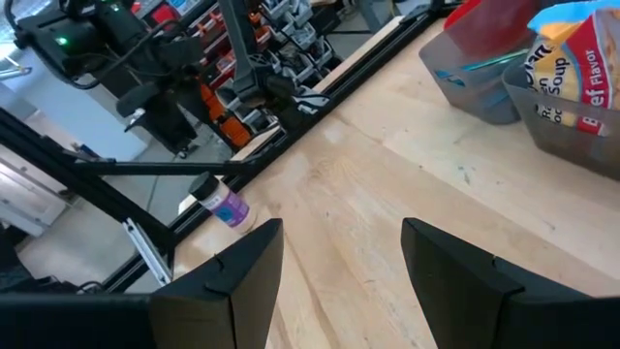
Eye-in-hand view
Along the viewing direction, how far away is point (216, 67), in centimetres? About 219.5 cm.
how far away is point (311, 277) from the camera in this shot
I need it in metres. About 0.365 m.
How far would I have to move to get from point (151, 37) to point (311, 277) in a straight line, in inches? About 15.3 in.
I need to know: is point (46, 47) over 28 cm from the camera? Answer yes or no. Yes.
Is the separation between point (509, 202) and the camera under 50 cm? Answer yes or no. Yes.
